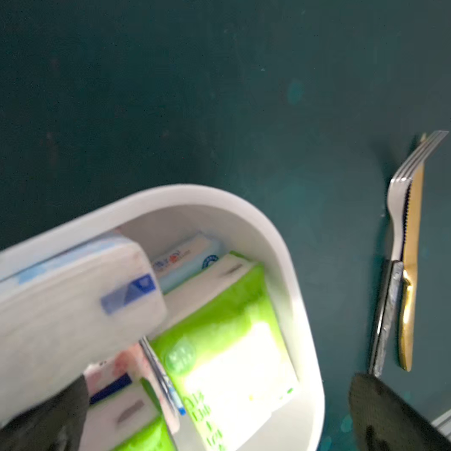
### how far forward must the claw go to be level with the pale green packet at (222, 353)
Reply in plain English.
Moving straight along its axis, the tool tip reaches the level of the pale green packet at (222, 353) after 1.6cm.

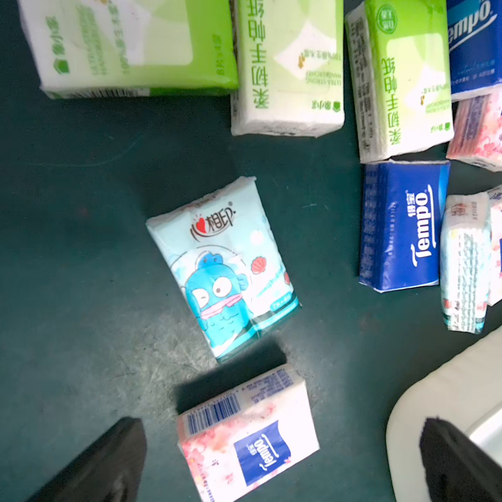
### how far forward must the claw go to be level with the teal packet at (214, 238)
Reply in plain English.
Moving straight along its axis, the tool tip reaches the level of the teal packet at (214, 238) after 6.5cm.

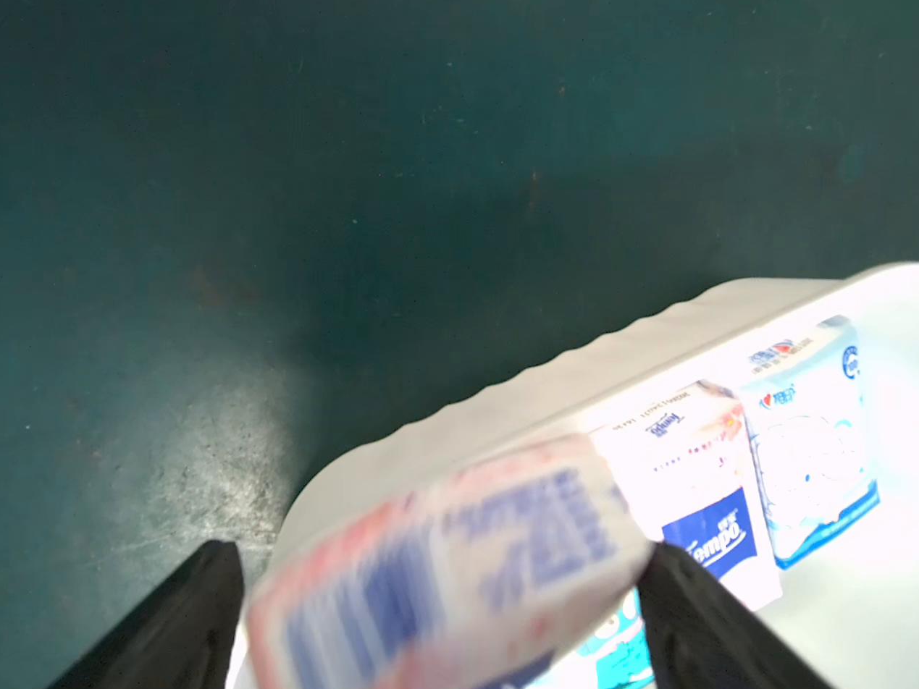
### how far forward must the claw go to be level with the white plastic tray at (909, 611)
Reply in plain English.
Moving straight along its axis, the tool tip reaches the level of the white plastic tray at (909, 611) after 4.6cm.

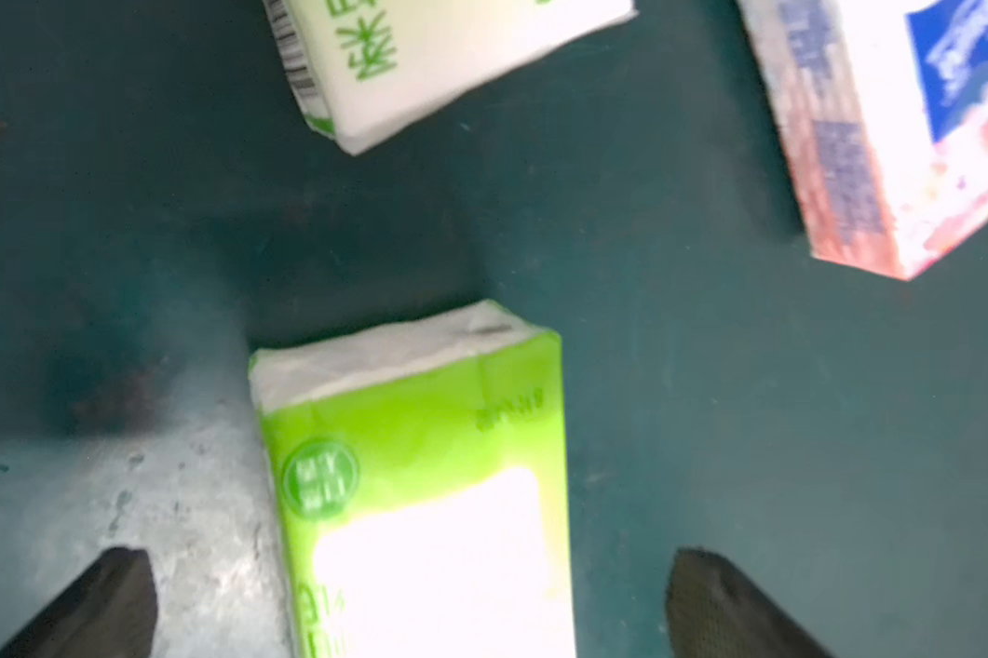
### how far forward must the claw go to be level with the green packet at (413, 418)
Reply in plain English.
Moving straight along its axis, the tool tip reaches the level of the green packet at (413, 418) after 1.4cm.

